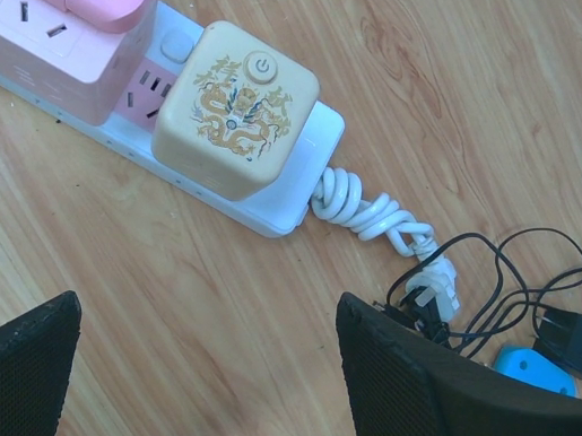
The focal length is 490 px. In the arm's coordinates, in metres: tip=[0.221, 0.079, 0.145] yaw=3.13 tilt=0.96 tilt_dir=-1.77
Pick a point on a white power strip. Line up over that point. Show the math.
White power strip: at (271, 211)
Spot straight below the gripper: (155, 290)
Gap right in the image ≈ 0.058 m
Gap up in the image ≈ 0.044 m
Image right, in the arm's axes = (cos(yaw), sin(yaw)) = (cos(3.13), sin(3.13)) = (-1.000, 0.012)
Image up, in the arm's axes = (-sin(yaw), cos(yaw)) = (-0.012, -1.000)
Move = gap right × image right + gap up × image up = 0.058 × (-1.000, 0.012) + 0.044 × (-0.012, -1.000) = (-0.059, -0.043) m
New position = tip + move = (0.221, 0.079) + (-0.059, -0.043) = (0.162, 0.036) m
Distance to move = √((-0.059)² + (-0.043)²) = 0.073 m
Already lined up (within 0.02 m)? 0.073 ≥ 0.02, so no
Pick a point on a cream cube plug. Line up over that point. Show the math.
Cream cube plug: at (242, 96)
Spot straight below the gripper: (155, 290)
Gap right in the image ≈ 0.024 m
Gap up in the image ≈ 0.082 m
Image right, in the arm's axes = (cos(yaw), sin(yaw)) = (cos(3.13), sin(3.13)) = (-1.000, 0.012)
Image up, in the arm's axes = (-sin(yaw), cos(yaw)) = (-0.012, -1.000)
Move = gap right × image right + gap up × image up = 0.024 × (-1.000, 0.012) + 0.082 × (-0.012, -1.000) = (-0.025, -0.082) m
New position = tip + move = (0.221, 0.079) + (-0.025, -0.082) = (0.196, -0.003) m
Distance to move = √((-0.025)² + (-0.082)²) = 0.086 m
Already lined up (within 0.02 m)? 0.086 ≥ 0.02, so no
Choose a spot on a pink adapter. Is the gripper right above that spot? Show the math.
Pink adapter: at (72, 61)
Spot straight below the gripper: (155, 290)
Gap right in the image ≈ -0.043 m
Gap up in the image ≈ 0.092 m
Image right, in the arm's axes = (cos(yaw), sin(yaw)) = (cos(3.13), sin(3.13)) = (-1.000, 0.012)
Image up, in the arm's axes = (-sin(yaw), cos(yaw)) = (-0.012, -1.000)
Move = gap right × image right + gap up × image up = -0.043 × (-1.000, 0.012) + 0.092 × (-0.012, -1.000) = (0.042, -0.093) m
New position = tip + move = (0.221, 0.079) + (0.042, -0.093) = (0.263, -0.014) m
Distance to move = √(0.042² + (-0.093)²) = 0.102 m
Lined up (within 0.02 m)? 0.102 ≥ 0.02, so no
